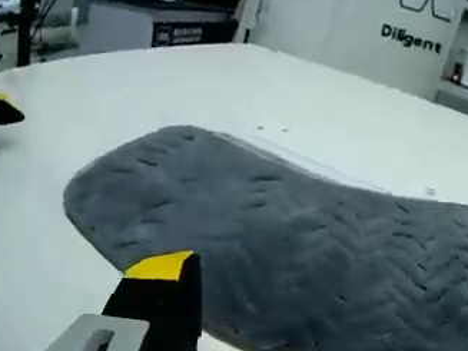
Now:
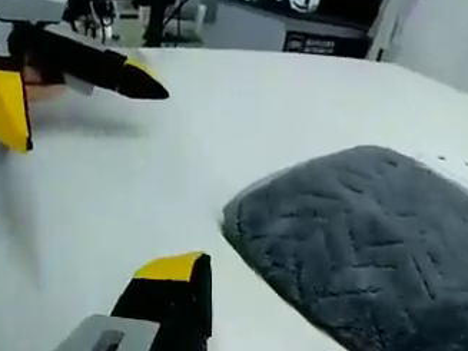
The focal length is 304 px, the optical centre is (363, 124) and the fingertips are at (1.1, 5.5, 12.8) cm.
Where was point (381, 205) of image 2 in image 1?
[166, 175]
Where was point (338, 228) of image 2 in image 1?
[135, 197]
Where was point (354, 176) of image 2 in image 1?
[151, 153]
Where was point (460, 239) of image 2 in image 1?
[233, 198]
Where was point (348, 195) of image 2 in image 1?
[142, 168]
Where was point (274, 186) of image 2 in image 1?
[94, 170]
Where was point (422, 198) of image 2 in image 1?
[208, 165]
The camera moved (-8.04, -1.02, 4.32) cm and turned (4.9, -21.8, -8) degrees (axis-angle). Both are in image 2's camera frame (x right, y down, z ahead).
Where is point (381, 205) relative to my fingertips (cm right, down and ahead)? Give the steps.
In image 1: (166, 175)
Lens distortion: too large to triangulate
Depth by eye ≈ 18.6 cm
Right of the camera = (x - centre x) × depth / focal length = (381 - 363) × 18.6 / 304 = 1.1 cm
Down from the camera = (y - centre y) × depth / focal length = (205 - 124) × 18.6 / 304 = 5.0 cm
From the fingertips = (right, down, depth) - fingertips = (1.1, 5.0, 18.6) - (1.1, 5.5, 12.8) = (0.0, -0.5, 5.8) cm
If I closed now, would that point be between the fingertips? no
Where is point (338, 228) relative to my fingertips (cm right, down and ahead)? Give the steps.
In image 1: (135, 197)
Lens distortion: too large to triangulate
Depth by eye ≈ 15.8 cm
Right of the camera ≈ -1.4 cm
Down from the camera ≈ 5.7 cm
From the fingertips = (right, down, depth) - fingertips = (-1.4, 5.7, 15.8) - (1.1, 5.5, 12.8) = (-2.5, 0.2, 3.0) cm
If I closed now, would that point be between the fingertips? no
